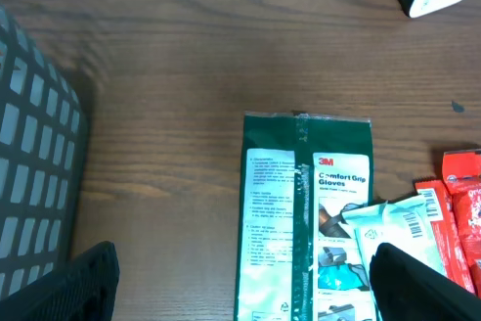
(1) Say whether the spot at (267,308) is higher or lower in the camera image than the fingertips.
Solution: The spot at (267,308) is lower in the camera image.
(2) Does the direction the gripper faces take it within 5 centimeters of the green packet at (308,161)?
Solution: no
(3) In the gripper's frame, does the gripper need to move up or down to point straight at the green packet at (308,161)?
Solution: Move the gripper down.
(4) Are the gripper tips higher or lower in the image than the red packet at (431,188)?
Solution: In the image, the gripper tips appear lower than the red packet at (431,188).
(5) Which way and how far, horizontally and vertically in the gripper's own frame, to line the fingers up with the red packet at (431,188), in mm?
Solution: Go 194 millimeters right and 107 millimeters down.
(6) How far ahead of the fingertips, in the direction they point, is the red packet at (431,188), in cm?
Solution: About 20.1 centimeters.
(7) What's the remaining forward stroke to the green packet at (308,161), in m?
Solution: 0.222 meters.
